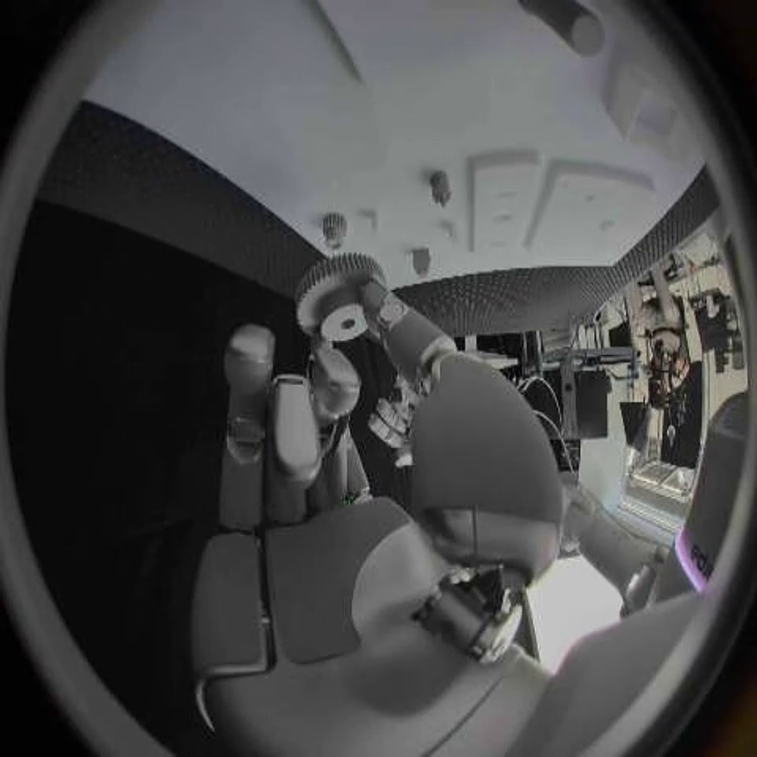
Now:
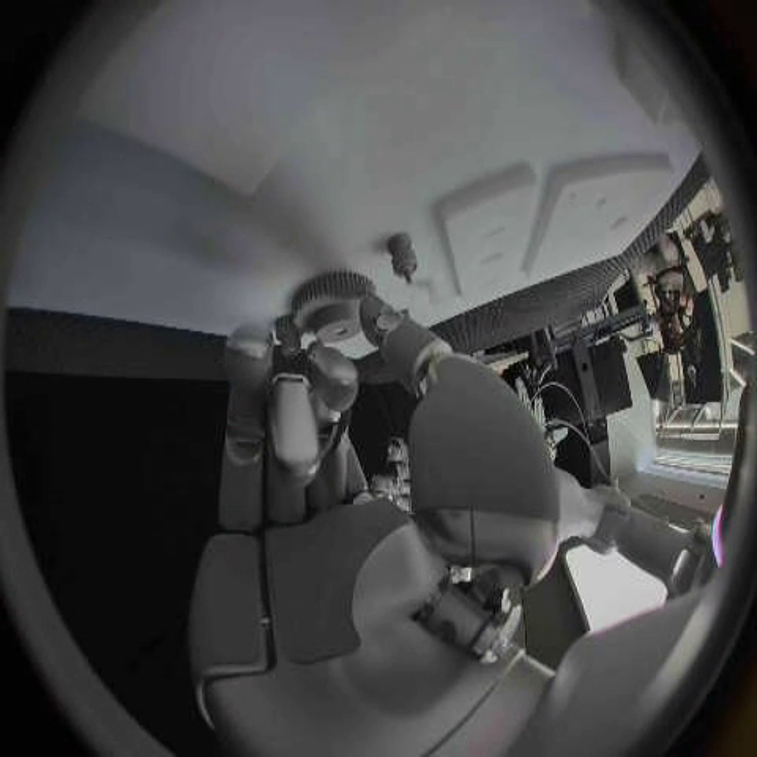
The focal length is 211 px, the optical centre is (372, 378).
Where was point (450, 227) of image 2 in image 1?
[477, 178]
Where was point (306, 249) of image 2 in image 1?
[375, 158]
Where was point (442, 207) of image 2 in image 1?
[471, 160]
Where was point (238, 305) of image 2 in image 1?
[303, 187]
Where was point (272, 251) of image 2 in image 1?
[352, 148]
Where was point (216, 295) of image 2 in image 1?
[291, 169]
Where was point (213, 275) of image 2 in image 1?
[300, 149]
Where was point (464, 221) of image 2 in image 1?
[487, 177]
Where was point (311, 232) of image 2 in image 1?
[384, 146]
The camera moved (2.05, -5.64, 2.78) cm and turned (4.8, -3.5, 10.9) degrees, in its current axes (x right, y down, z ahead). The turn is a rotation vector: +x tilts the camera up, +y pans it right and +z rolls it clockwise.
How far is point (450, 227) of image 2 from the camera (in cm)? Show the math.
Same point in image 1: (477, 178)
Lens distortion: too large to triangulate
Estimated depth ≈ 9.2 cm
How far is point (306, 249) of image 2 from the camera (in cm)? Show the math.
Same point in image 1: (375, 158)
Lens distortion: too large to triangulate
Estimated depth ≈ 9.5 cm
